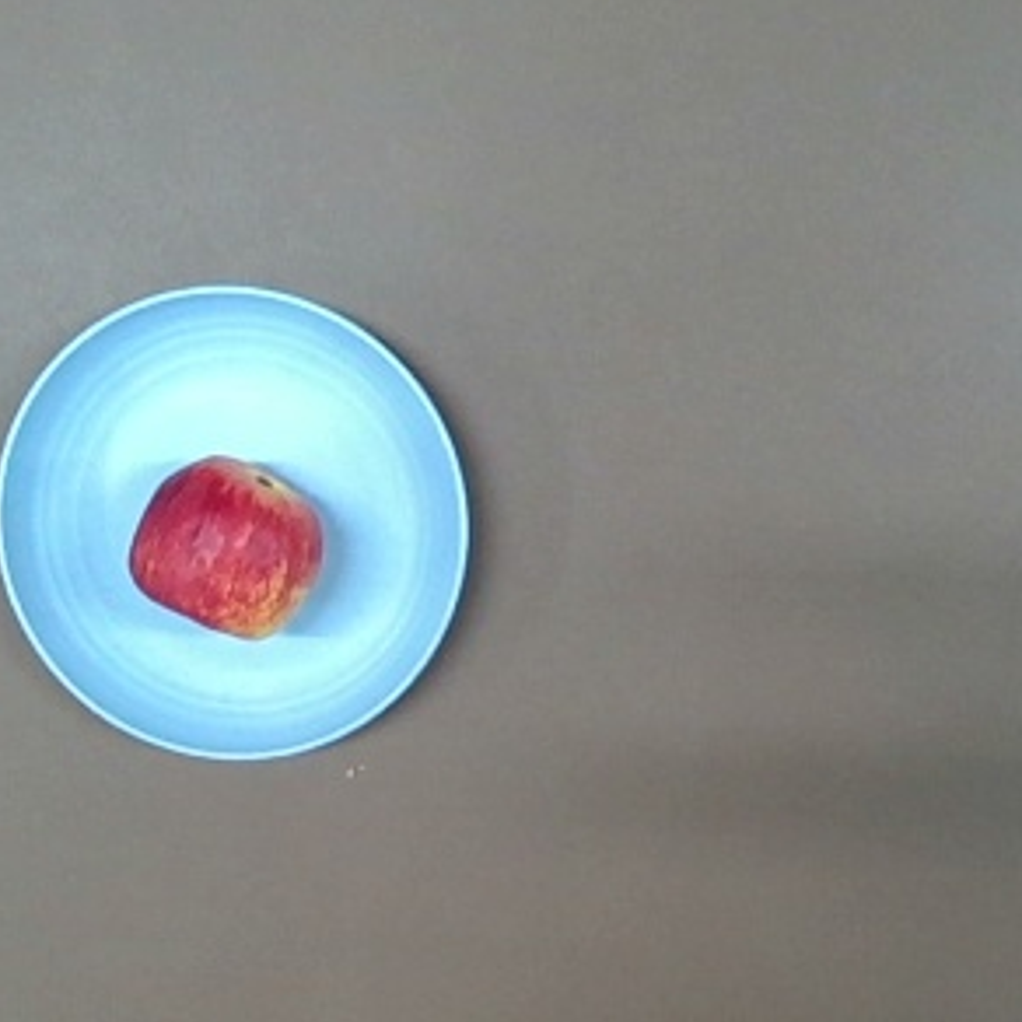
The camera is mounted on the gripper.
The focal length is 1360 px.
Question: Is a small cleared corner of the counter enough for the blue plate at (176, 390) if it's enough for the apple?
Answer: no

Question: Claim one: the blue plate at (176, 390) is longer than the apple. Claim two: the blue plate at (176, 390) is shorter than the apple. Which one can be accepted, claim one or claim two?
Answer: claim one

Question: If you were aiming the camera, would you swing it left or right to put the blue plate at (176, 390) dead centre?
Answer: left

